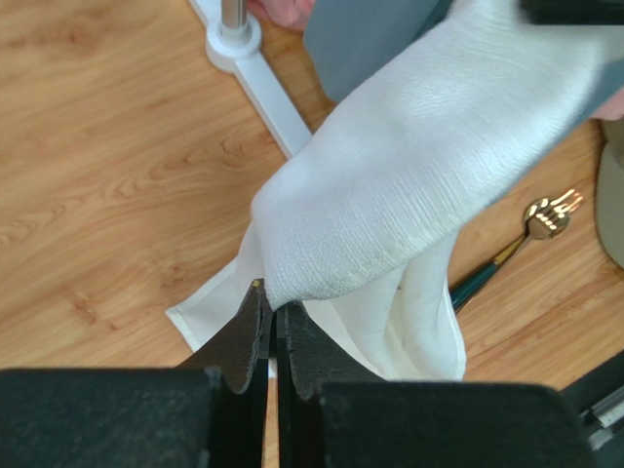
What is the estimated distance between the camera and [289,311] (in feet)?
0.367

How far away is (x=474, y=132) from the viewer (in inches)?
4.70

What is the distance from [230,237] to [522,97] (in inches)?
12.70

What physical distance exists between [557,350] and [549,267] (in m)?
0.083

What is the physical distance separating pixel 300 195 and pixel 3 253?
0.368 metres

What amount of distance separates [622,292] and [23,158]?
624 mm

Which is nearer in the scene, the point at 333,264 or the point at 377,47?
the point at 333,264

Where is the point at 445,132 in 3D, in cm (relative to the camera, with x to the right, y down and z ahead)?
(3.7, -2.9, 12.2)

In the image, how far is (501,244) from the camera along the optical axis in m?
0.450

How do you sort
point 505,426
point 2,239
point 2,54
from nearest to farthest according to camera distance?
point 505,426 → point 2,239 → point 2,54

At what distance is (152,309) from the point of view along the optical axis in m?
0.382

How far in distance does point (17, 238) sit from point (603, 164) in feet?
1.990

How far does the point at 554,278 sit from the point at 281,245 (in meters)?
0.415

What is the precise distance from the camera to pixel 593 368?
0.439 metres

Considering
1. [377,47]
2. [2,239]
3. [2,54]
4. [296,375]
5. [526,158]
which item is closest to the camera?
[296,375]

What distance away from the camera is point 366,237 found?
12.1 centimetres

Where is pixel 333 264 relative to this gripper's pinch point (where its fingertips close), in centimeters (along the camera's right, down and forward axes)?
(2.0, -1.1, -2.6)

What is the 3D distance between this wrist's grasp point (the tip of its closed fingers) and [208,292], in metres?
0.260

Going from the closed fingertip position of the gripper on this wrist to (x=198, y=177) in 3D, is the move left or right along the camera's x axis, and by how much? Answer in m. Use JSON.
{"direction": "left", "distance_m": 0.101}

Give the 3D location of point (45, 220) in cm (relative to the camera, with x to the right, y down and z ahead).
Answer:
(-25.6, -1.3, 38.2)

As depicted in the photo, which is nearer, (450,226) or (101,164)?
(450,226)

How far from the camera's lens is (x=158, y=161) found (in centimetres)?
41.0

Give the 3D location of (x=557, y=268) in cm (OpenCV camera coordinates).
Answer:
(25.3, 3.6, 45.5)

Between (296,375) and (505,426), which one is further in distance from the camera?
(296,375)

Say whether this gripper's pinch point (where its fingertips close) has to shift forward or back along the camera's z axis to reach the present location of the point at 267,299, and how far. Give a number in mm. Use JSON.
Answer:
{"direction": "back", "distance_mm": 27}

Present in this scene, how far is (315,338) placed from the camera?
0.306 feet

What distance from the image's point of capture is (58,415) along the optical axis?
29mm
